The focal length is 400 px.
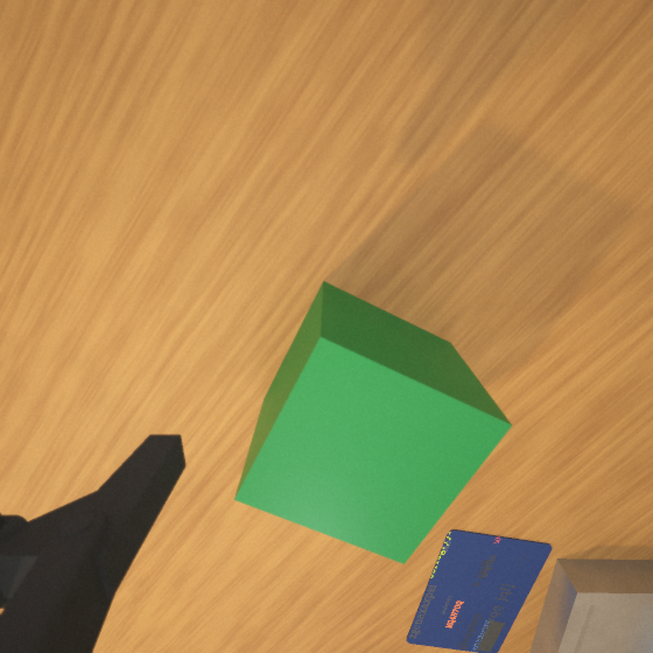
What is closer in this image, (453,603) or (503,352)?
(503,352)

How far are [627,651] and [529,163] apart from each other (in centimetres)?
27.1

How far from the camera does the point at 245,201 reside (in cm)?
14.2

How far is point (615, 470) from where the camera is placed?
0.18 meters

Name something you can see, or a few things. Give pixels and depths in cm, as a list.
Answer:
- block (367, 428): 10.7 cm
- card (476, 591): 20.9 cm

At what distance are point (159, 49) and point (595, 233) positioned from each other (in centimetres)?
16.2

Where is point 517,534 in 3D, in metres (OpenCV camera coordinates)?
(0.094, 0.103, 0.196)

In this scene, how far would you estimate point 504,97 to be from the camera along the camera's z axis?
130mm

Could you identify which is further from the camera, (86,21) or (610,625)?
(610,625)

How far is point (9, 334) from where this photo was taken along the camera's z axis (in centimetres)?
16.0

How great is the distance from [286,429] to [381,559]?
137 millimetres

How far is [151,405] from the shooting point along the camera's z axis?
172 mm

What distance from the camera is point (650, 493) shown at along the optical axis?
18.7cm

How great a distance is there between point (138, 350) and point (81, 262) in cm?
3.9

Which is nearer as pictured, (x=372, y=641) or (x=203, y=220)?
(x=203, y=220)

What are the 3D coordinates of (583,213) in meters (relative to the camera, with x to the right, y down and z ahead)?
(0.093, -0.041, 0.143)

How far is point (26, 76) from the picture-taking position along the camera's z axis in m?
0.13

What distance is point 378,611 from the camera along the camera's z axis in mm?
216
